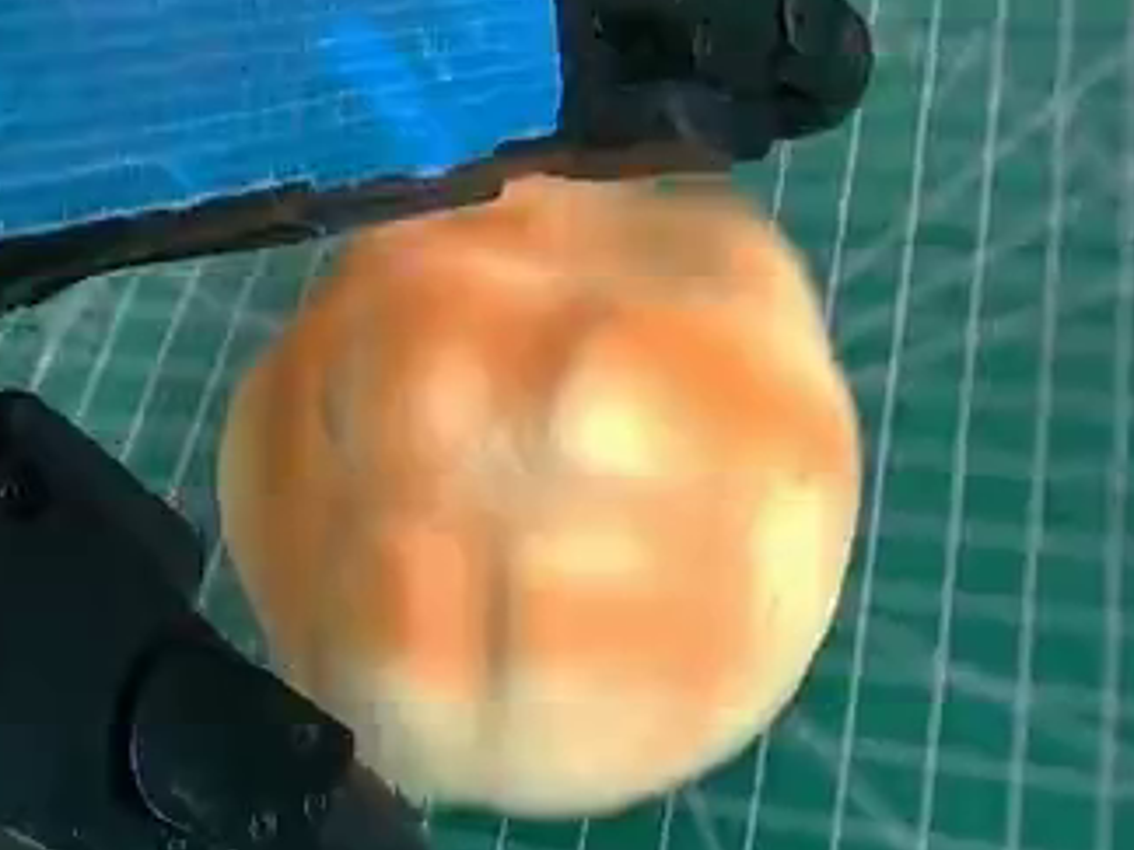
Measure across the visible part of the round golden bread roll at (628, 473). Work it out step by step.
Actual size ≈ 6.8 cm
Edges: (253, 604), (852, 396)
Size in pixels = √((852 − 253)² + (604 − 396)²) = 634 px
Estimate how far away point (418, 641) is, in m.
0.135
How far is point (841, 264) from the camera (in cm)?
19.2
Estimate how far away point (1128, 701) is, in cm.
15.8
